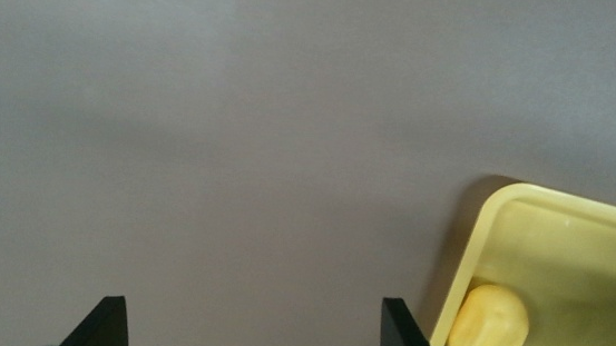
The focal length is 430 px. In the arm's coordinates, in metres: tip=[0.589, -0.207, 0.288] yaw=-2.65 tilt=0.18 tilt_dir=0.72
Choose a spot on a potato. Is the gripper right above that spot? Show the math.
Potato: at (487, 326)
Where the gripper would land: (319, 187)
Error right in the picture ≈ 0.163 m
Error up in the picture ≈ -0.130 m
Picture right, in the arm's axes = (cos(yaw), sin(yaw)) = (cos(-2.65), sin(-2.65)) = (-0.882, -0.472)
Picture up, in the arm's axes = (-sin(yaw), cos(yaw)) = (0.472, -0.882)
Move = error right * picture right + error up * picture up = 0.163 * (-0.882, -0.472) + (-0.130) * (0.472, -0.882) = (-0.205, 0.038) m
Goal = tip + move = (0.589, -0.207) + (-0.205, 0.038) = (0.384, -0.169) m
Length of the move = sqrt((-0.205)^2 + 0.038^2) = 0.208 m
Lined up (within 0.02 m)? 0.208 >= 0.02, so no
